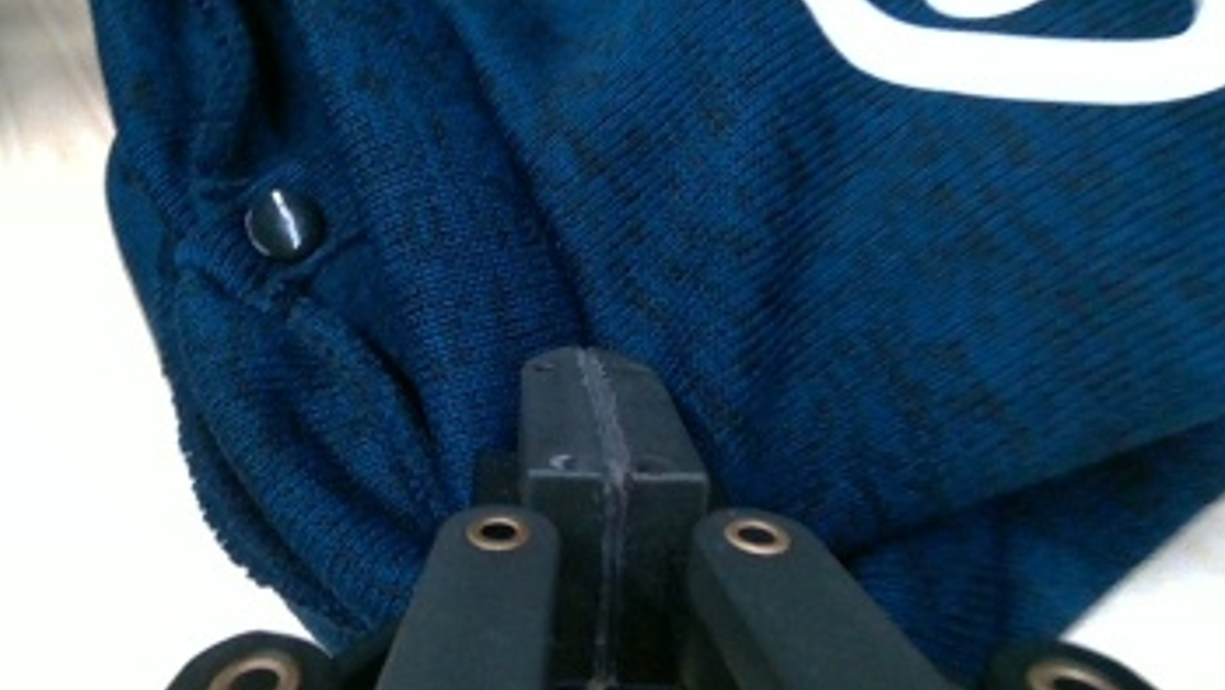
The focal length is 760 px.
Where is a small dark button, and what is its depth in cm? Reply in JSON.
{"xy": [288, 222], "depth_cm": 15.5}
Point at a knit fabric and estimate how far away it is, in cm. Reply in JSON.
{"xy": [747, 229], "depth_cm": 11.4}
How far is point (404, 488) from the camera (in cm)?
11.9
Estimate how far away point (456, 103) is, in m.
0.15
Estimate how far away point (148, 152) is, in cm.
16.8
